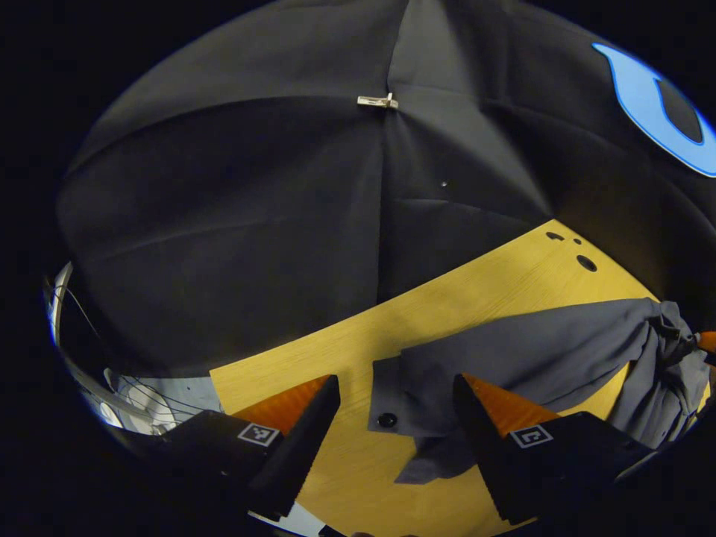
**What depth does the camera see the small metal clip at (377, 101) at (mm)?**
405 millimetres.

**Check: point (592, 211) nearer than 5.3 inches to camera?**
No.

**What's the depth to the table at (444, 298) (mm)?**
274 millimetres.

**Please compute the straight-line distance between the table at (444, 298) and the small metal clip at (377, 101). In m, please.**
0.487 metres.

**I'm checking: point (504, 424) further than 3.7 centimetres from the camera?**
Yes.

